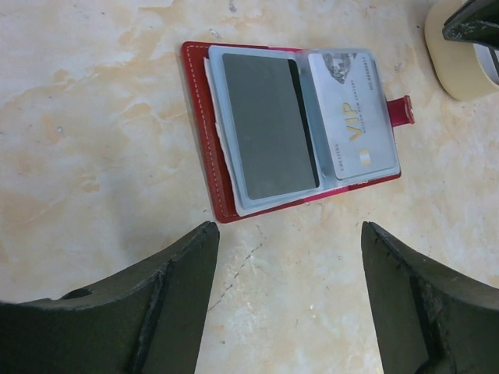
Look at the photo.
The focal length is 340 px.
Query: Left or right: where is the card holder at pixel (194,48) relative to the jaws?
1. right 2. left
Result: 2.
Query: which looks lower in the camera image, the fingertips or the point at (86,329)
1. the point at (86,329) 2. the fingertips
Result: 1.
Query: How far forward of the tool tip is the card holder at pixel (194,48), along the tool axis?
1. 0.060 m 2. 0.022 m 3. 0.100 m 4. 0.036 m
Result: 3.
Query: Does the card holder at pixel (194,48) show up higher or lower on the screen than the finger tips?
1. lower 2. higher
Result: 2.
